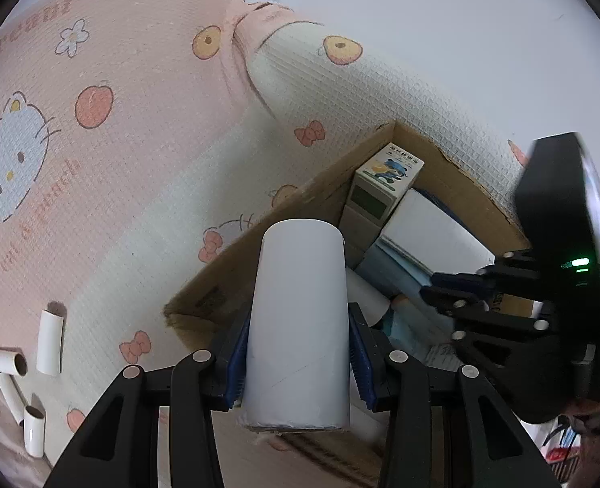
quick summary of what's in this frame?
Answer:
A black gripper with blue pads holds a white cylinder over an open cardboard box of assorted items, on a pink and cream fabric with cartoon prints, with a second black gripper at the right.
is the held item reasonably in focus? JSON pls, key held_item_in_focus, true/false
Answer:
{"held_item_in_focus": true}
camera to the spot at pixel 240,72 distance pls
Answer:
Around 32.9 cm.
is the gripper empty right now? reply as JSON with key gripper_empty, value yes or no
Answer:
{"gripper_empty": "no"}
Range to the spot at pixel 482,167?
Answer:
It's 21.1 cm away.
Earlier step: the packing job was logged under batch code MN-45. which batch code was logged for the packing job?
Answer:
Batch code MN-45
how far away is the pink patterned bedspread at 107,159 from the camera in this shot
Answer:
Looks like 26.7 cm.
